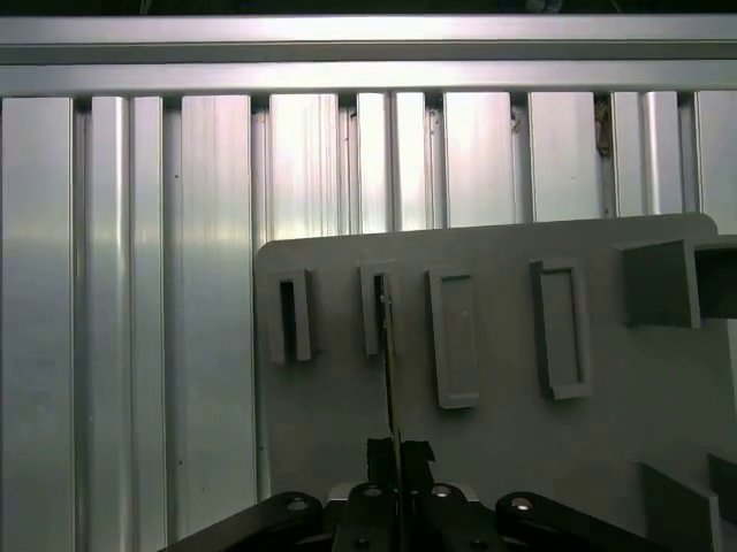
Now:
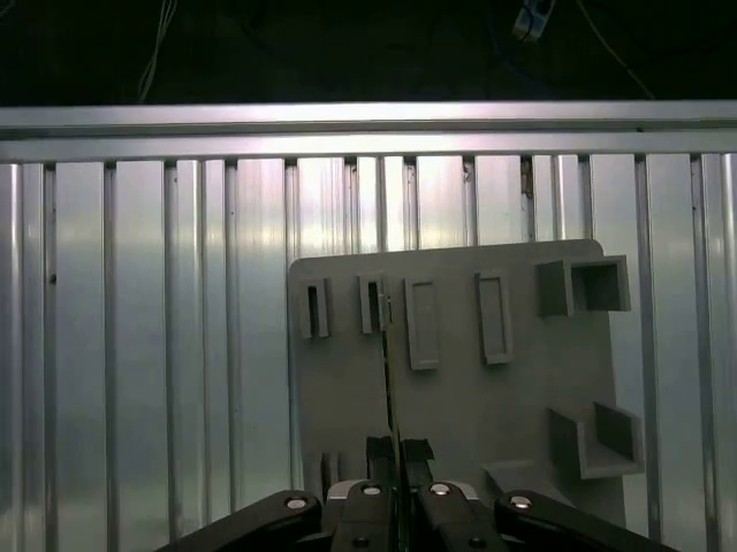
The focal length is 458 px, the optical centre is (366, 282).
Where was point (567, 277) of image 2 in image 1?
[689, 266]
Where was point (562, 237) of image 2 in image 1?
[655, 211]
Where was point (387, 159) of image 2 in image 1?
[401, 96]
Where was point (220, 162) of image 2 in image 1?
[156, 101]
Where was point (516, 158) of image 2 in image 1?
[588, 96]
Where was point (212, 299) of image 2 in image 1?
[143, 301]
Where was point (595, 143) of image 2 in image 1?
[705, 75]
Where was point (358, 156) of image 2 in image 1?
[359, 93]
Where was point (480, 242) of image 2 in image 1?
[537, 218]
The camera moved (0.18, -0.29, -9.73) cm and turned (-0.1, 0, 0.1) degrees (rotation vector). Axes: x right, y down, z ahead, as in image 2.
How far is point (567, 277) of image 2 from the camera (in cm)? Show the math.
Match in image 1: (689, 266)
Lens distortion: small
Without the rotation = (689, 266) rotated by (0.1, 0, -0.1) degrees = (689, 265)
Disparity in x = 689 - 567 = 122 px
Pixels from centre = 689 - 366 = 323 px
Depth = (focal length * move right - pixels from centre * move ahead) / disparity = (458 * 0.18 - 323 * (-9.73)) / 122 = (82.44 - (-3142.79)) / 122 = 3225.23 / 122 = 26.4 cm
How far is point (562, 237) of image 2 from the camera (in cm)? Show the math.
Match in image 1: (655, 211)
Lens distortion: small
Without the rotation = (655, 211) rotated by (0.1, 0, -0.1) degrees = (655, 210)
Disparity in x = 655 - 562 = 93 px
Pixels from centre = 655 - 366 = 289 px
Depth = (focal length * move right - pixels from centre * move ahead) / disparity = (458 * 0.18 - 289 * (-9.73)) / 93 = (82.44 - (-2811.97)) / 93 = 2894.41 / 93 = 31.1 cm
